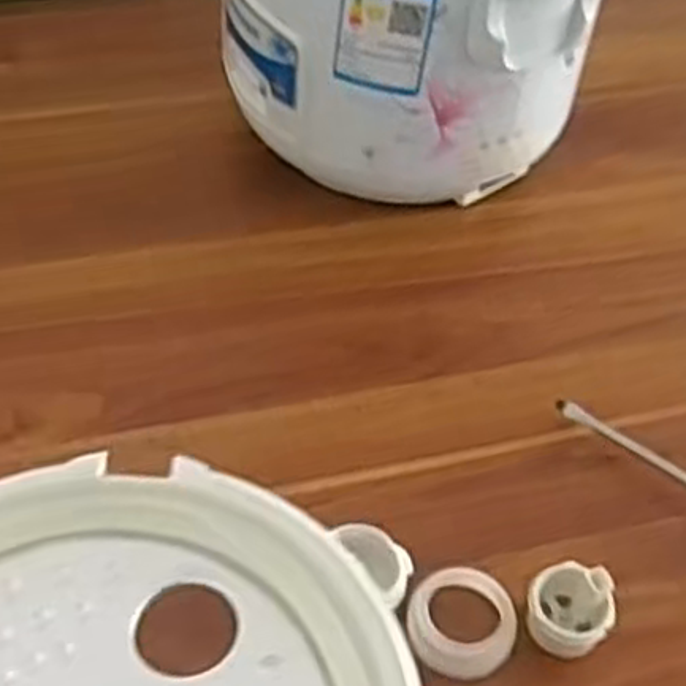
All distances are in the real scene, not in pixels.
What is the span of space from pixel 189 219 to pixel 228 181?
3.8 cm

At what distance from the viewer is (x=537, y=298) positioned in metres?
0.590

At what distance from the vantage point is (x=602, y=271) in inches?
23.95

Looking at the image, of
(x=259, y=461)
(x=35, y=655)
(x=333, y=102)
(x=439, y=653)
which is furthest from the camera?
(x=333, y=102)

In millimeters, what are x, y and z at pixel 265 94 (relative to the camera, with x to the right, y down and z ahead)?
(-42, -136, 588)

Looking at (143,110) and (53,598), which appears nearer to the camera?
(53,598)

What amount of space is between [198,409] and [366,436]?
85 millimetres

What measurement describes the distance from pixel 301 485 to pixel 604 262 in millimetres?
232

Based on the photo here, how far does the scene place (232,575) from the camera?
359 millimetres

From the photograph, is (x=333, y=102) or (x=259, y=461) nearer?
(x=259, y=461)

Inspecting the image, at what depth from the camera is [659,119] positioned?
2.332 feet

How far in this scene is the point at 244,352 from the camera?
22.27 inches

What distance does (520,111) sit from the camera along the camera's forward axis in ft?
1.880

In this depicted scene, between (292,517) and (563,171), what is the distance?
1.227 feet

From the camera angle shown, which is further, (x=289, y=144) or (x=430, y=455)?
(x=289, y=144)

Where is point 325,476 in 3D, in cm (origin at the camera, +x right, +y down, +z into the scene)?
(-0.8, 6.3, 50.6)

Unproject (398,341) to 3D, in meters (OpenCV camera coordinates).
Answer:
(0.030, -0.001, 0.573)

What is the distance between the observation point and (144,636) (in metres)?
0.349

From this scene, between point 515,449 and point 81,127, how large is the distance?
0.346m

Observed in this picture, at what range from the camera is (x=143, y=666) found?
34.1 cm

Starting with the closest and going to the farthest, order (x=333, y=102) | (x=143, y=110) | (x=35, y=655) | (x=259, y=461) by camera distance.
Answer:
1. (x=35, y=655)
2. (x=259, y=461)
3. (x=333, y=102)
4. (x=143, y=110)

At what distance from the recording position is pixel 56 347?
0.552 m

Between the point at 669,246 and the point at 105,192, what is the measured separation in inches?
13.19
